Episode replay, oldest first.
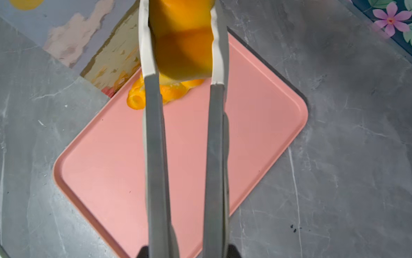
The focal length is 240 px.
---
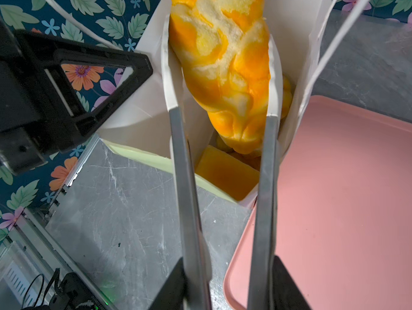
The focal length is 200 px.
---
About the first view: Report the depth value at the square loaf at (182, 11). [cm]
13.2
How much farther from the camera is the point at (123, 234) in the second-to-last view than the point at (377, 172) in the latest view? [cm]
6.9
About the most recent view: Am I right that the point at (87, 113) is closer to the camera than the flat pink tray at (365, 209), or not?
yes
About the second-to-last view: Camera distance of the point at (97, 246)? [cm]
37.8
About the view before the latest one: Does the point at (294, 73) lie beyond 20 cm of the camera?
yes
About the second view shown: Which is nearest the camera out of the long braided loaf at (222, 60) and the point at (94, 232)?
long braided loaf at (222, 60)
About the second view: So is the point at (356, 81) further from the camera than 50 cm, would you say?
no
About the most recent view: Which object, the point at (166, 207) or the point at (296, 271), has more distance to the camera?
point at (166, 207)
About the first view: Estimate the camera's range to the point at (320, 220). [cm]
40.0
